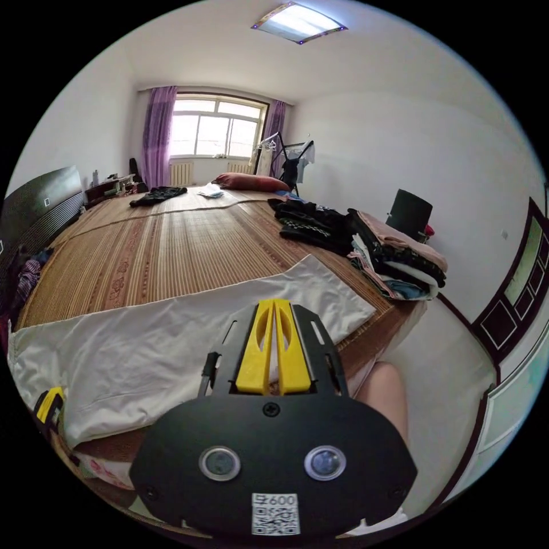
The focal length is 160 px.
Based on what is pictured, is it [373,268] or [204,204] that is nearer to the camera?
[373,268]

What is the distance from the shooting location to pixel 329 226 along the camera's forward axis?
57.18 inches

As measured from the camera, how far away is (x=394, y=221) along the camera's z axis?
2968 millimetres

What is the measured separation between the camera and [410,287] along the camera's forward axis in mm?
862

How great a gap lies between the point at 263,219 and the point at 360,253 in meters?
0.943

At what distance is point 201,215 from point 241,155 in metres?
7.161

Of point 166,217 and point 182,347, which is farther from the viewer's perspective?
point 166,217

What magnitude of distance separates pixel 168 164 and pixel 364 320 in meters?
8.150

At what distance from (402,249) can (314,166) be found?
640.4 centimetres

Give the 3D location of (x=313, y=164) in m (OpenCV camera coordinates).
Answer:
(1.677, -4.710, 5.349)

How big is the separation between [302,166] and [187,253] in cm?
572.7

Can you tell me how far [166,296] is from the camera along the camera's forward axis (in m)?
0.712

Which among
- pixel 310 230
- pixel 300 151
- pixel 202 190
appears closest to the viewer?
pixel 310 230

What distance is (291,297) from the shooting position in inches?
32.45

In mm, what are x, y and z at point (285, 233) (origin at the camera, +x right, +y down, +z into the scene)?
(117, -397, 1261)

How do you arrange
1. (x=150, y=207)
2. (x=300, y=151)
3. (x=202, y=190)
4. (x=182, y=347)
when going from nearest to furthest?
1. (x=182, y=347)
2. (x=150, y=207)
3. (x=202, y=190)
4. (x=300, y=151)

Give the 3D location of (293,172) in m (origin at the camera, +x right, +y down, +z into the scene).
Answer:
(0.737, -3.662, 4.687)

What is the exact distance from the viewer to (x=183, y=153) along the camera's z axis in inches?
197.78

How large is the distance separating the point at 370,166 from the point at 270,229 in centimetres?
478.7

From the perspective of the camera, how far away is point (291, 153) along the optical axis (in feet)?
15.952

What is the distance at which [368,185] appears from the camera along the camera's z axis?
3849mm

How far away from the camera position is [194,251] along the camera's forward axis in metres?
1.036

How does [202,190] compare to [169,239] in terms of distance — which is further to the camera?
[202,190]
